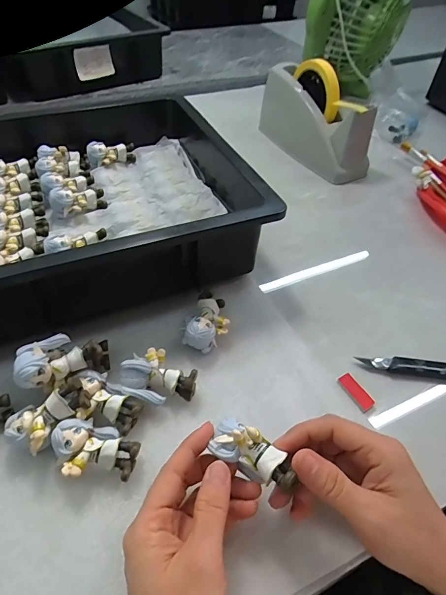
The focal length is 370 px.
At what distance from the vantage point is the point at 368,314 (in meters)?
0.387

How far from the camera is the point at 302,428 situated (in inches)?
9.57

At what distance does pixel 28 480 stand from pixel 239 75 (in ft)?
2.888

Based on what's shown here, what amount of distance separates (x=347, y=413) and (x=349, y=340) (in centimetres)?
8.2

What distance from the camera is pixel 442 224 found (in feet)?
1.599

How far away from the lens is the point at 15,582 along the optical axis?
0.227m

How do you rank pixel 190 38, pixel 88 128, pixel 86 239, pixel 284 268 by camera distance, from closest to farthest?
pixel 86 239
pixel 284 268
pixel 88 128
pixel 190 38

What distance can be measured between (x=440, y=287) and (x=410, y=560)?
0.295 meters

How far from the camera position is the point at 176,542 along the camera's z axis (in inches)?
8.16

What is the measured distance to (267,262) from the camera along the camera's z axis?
16.97 inches

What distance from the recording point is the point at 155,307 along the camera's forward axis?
372 mm

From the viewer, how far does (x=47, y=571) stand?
0.232 m

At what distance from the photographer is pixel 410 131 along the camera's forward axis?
64.0cm

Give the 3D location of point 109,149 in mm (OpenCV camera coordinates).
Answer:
(-152, -197, 491)

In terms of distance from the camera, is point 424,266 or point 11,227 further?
point 424,266

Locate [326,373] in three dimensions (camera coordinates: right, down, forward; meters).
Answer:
(0.095, 0.069, 0.335)

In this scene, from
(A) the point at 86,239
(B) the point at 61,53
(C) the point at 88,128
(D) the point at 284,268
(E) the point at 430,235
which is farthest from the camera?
(B) the point at 61,53

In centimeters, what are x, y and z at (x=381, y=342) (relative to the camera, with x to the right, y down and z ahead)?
(15.8, 4.5, 36.6)

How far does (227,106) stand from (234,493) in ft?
2.199

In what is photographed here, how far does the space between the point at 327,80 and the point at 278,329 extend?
0.389 meters

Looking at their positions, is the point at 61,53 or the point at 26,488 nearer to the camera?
the point at 26,488

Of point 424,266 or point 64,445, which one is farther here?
point 424,266

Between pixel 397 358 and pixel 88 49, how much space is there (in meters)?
0.741
